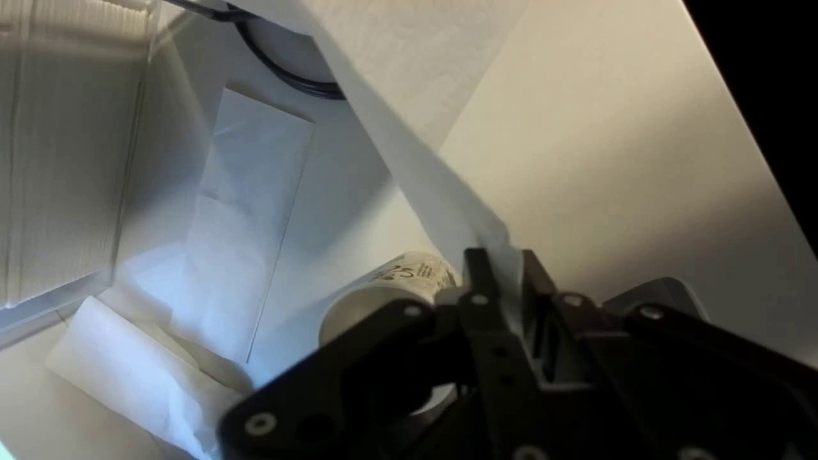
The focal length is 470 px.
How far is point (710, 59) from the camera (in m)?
0.312
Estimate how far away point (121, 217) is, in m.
0.421
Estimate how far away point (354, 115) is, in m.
0.364
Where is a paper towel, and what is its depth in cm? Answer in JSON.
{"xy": [109, 358], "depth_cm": 42.7}
